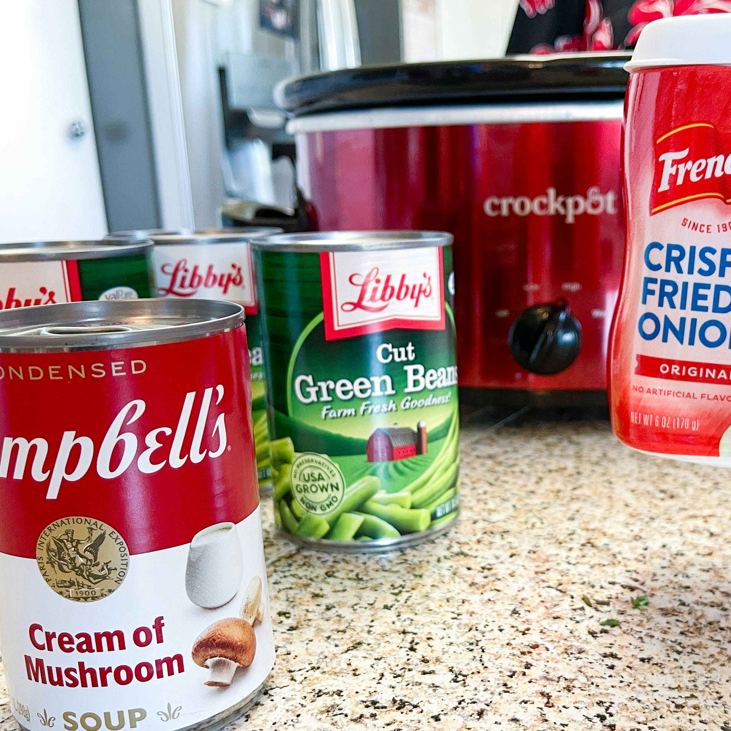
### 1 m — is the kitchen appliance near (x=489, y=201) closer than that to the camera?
Yes.

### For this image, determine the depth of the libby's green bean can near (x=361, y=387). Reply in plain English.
The libby's green bean can near (x=361, y=387) is at a depth of 0.456 m.

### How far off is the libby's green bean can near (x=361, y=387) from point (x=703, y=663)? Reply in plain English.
Point (x=703, y=663) and the libby's green bean can near (x=361, y=387) sit about 0.158 m from each other.

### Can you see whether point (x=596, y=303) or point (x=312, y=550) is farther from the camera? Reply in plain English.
In this photo, of point (x=596, y=303) and point (x=312, y=550), the more distant one is point (x=596, y=303).

